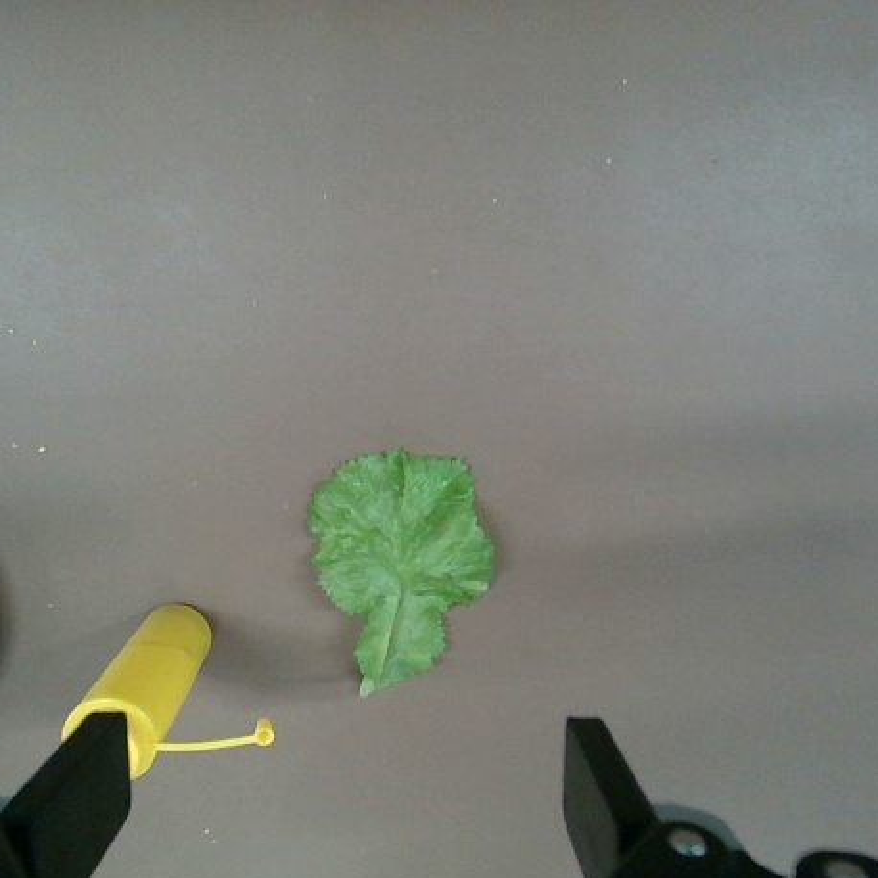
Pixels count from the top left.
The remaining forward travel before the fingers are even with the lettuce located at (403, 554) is 32.2 cm.
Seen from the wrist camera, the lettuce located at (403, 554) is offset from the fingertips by 1.4 cm right.
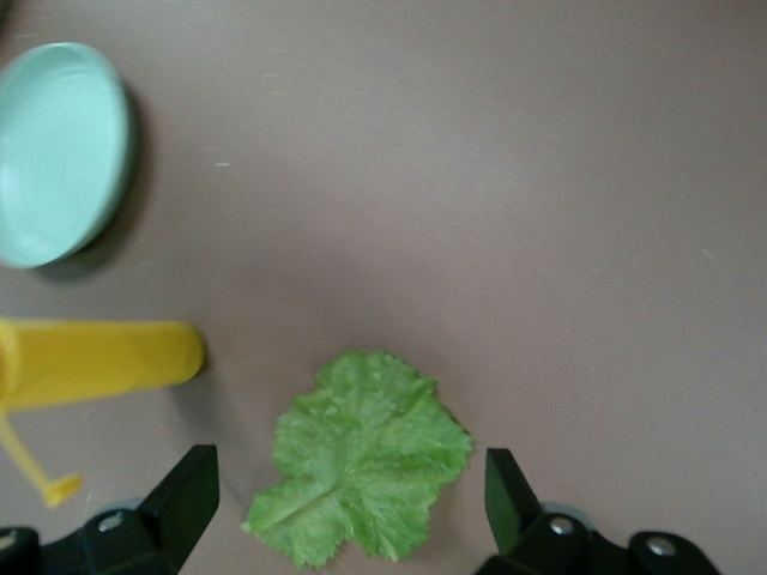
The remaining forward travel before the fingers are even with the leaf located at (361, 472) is 11.7 cm.
